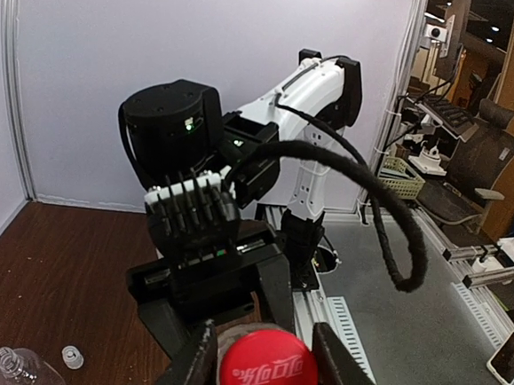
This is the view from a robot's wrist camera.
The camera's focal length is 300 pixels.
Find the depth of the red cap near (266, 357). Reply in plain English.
The depth of the red cap near (266, 357) is 7.6 cm.
